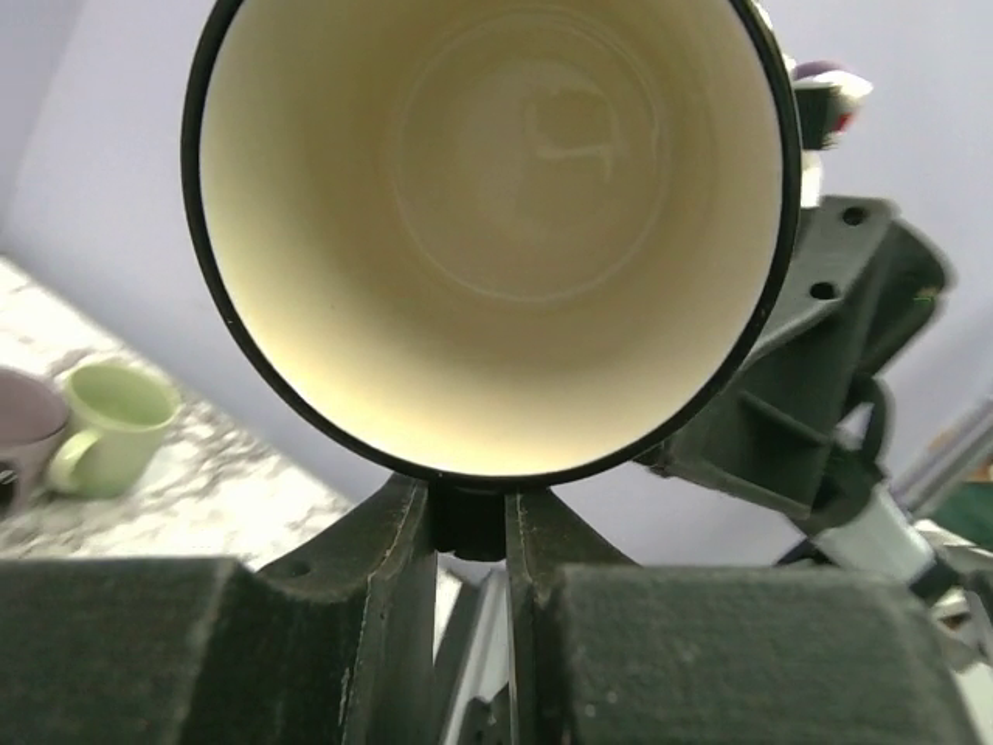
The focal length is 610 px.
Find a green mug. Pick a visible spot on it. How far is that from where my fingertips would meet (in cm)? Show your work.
Where the fingertips would meet: at (474, 456), depth ≈ 14.9 cm
Green mug: at (129, 399), depth ≈ 54.5 cm
Ahead = object depth - fingertip depth = 54.5 - 14.9 = 39.6 cm
Right of the fingertips ≈ -32.9 cm
Down from the fingertips ≈ -0.1 cm
Total distance = √(ahead² + right² + down²) = √(39.6² + (-32.9)² + (-0.1)²) = 51.5 cm
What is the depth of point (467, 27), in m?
0.120
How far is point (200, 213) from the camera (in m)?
0.095
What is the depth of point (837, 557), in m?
0.392
